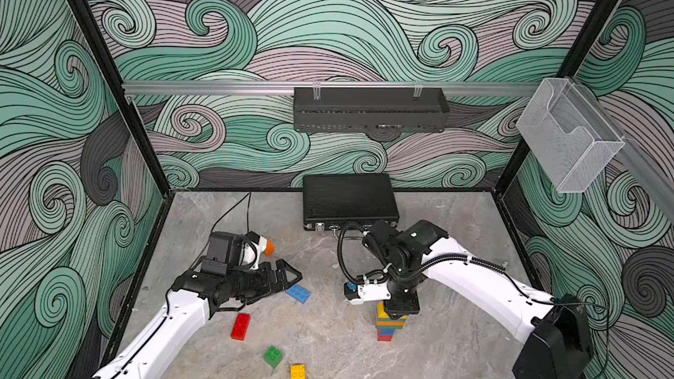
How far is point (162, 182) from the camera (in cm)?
122.0
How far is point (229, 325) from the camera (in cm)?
92.5
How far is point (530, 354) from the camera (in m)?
0.459
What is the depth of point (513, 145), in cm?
113.9
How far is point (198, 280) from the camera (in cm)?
59.5
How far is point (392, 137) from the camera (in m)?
1.130
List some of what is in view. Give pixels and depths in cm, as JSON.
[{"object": "yellow square lego brick", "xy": [298, 372], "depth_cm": 80.7}, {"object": "red long lego brick", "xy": [242, 321], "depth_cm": 90.9}, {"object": "black hard case", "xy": [328, 201], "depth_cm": 113.4}]
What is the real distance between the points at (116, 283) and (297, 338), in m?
0.534
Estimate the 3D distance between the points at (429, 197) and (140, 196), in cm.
96.0
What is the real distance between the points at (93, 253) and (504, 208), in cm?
129.5
